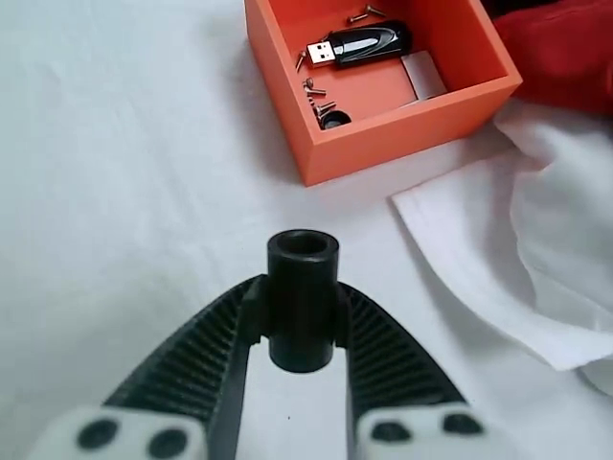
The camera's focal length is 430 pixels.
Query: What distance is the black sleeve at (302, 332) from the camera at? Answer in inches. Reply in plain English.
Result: The z-distance from the camera to the black sleeve at (302, 332) is 5.2 in.
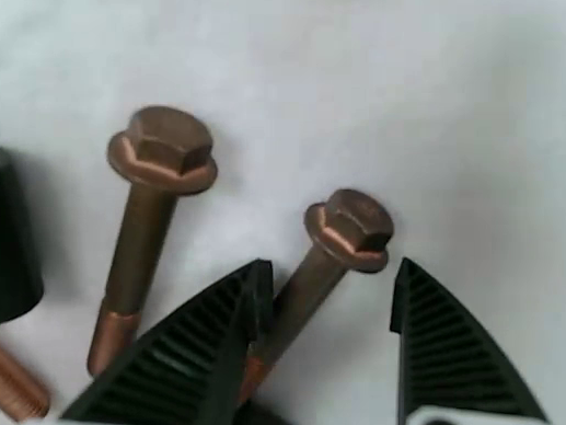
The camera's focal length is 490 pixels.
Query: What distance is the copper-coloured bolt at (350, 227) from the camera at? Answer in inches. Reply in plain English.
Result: The z-distance from the camera to the copper-coloured bolt at (350, 227) is 4.7 in.
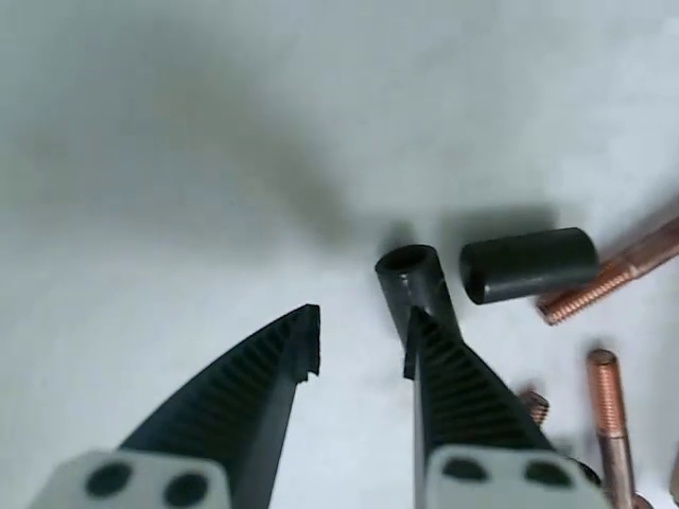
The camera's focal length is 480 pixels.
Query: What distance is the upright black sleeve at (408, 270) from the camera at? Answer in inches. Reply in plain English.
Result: The z-distance from the camera to the upright black sleeve at (408, 270) is 5.2 in.
